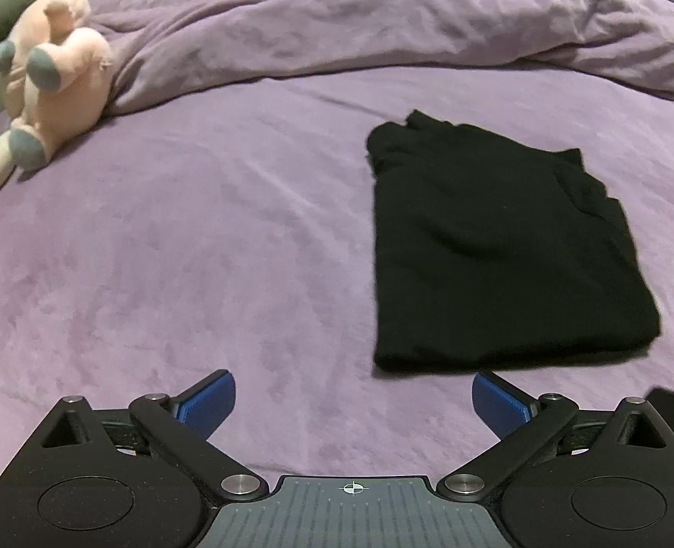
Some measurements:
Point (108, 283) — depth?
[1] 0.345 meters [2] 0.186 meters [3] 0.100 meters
1
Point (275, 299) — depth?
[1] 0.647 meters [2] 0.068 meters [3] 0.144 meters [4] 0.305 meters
4
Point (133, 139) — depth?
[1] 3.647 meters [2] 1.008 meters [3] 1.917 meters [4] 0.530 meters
4
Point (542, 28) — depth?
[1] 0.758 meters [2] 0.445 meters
2
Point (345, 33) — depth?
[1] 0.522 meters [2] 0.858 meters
1
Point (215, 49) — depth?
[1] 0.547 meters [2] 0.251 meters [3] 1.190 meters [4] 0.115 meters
1
